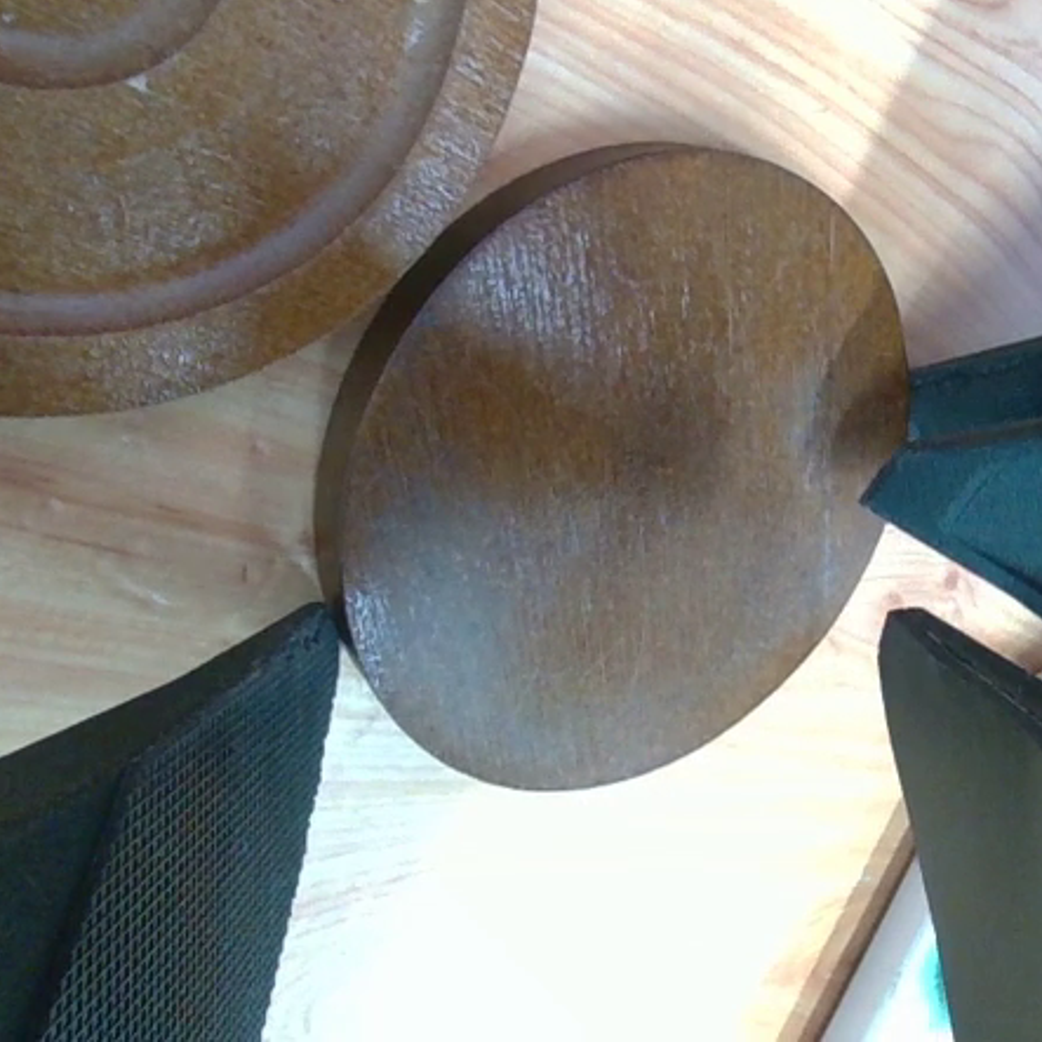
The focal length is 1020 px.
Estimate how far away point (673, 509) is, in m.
0.168
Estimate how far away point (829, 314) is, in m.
0.173
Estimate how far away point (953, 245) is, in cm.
19.7
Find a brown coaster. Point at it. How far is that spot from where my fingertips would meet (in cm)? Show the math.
Where the fingertips would meet: pixel (622, 614), depth ≈ 14.9 cm
Brown coaster: pixel (619, 417), depth ≈ 15.5 cm
Ahead = object depth − fingertip depth = 15.5 − 14.9 = 0.6 cm
Right of the fingertips ≈ 0.0 cm
Down from the fingertips ≈ -2.9 cm
Distance = √(ahead² + right² + down²) = √(0.6² + 0.0² + (-2.9)²) = 3.0 cm
